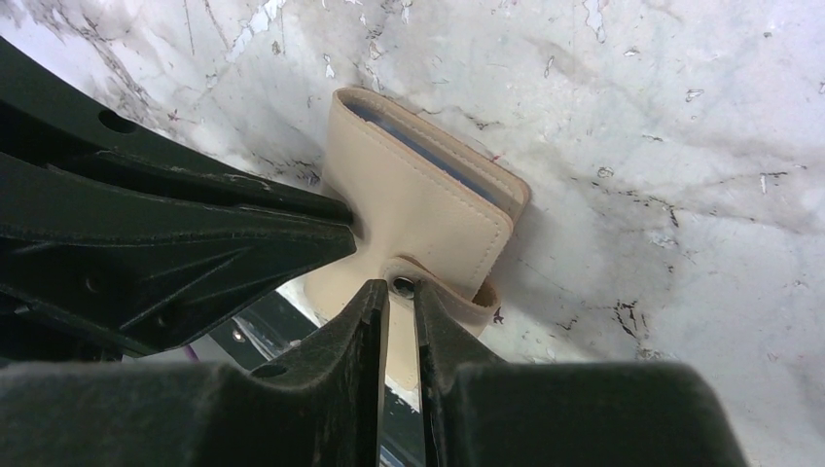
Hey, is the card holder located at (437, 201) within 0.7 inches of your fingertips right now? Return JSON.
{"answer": false}
